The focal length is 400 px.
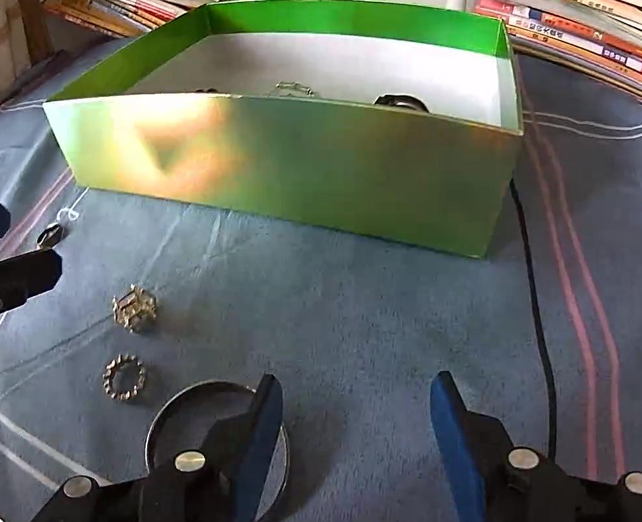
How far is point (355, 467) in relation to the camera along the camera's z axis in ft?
0.426

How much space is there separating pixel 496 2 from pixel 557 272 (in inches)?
13.71

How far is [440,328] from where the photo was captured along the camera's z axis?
0.166m

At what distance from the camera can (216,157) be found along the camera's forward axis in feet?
0.633

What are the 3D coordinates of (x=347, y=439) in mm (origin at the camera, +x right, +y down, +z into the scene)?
(9, 65, 138)

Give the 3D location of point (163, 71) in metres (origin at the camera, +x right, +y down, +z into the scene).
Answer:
(-0.139, -0.164, 0.305)

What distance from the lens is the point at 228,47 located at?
13.69 inches

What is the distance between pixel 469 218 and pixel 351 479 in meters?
0.119

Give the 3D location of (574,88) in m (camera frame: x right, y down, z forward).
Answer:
(0.237, -0.171, 0.305)

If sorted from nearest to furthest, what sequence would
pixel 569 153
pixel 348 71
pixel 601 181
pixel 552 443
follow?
pixel 552 443, pixel 601 181, pixel 569 153, pixel 348 71

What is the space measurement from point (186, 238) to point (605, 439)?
226 millimetres

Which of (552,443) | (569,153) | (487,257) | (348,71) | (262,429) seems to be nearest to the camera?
(262,429)

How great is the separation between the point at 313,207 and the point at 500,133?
0.097m

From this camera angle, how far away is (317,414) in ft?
0.476

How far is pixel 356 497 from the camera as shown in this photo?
122mm

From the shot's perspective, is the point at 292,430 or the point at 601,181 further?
the point at 601,181

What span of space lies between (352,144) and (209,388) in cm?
11.6

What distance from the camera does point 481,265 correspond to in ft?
0.610

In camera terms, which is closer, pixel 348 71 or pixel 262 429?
pixel 262 429

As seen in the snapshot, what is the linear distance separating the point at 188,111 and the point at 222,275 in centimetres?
8.1

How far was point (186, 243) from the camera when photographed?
0.210 metres

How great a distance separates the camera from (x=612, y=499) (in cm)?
5.6

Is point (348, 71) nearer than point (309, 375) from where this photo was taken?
No
